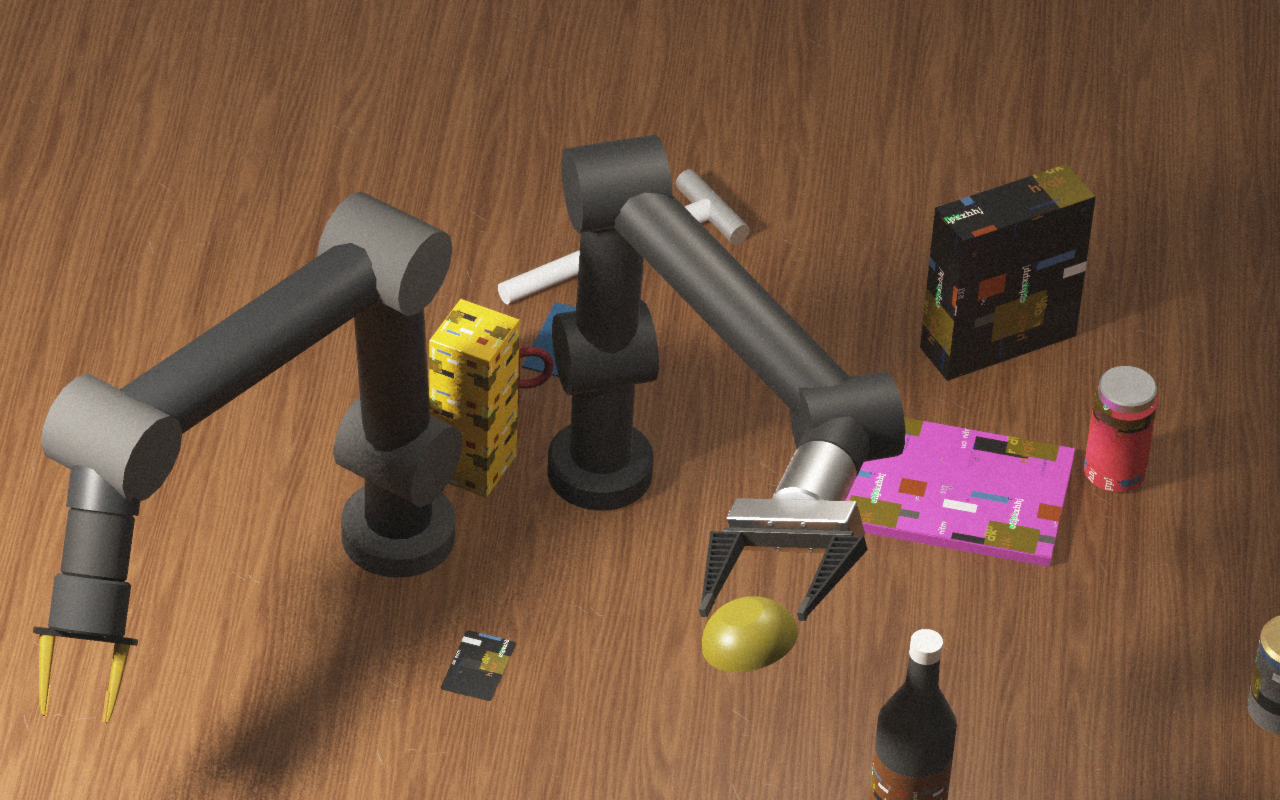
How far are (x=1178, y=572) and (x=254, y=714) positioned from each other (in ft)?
3.218

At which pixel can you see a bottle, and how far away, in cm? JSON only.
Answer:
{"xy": [915, 731], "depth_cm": 429.3}

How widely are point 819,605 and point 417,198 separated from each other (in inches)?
29.82

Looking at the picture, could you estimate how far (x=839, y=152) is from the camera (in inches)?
204.89

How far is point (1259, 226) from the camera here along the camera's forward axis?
202.28 inches

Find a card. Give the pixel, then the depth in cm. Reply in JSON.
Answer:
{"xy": [478, 665], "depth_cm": 461.1}

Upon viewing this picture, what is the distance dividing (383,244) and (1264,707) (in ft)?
3.308

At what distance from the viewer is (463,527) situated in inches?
187.08

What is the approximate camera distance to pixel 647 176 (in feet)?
14.657

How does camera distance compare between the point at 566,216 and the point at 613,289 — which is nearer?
the point at 613,289

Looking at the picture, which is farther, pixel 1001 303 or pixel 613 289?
pixel 1001 303

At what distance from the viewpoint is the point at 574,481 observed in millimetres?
4757

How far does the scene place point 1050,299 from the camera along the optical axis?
16.176 ft

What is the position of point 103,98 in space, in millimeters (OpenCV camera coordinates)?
(-620, -349, 5227)

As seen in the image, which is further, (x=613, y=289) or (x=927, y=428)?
(x=927, y=428)

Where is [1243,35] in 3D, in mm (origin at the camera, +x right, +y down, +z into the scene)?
(718, -434, 5383)

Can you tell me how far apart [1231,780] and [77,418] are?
1.213m

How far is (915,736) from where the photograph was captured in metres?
4.295

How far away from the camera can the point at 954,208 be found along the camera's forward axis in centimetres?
482.8
